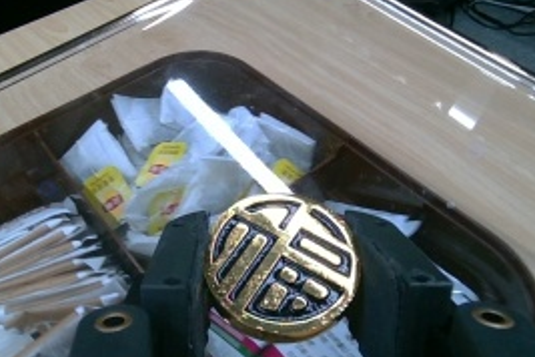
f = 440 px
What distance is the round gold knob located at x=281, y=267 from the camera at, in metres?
approx. 0.090 m
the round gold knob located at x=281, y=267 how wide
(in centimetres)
approx. 3.1 cm
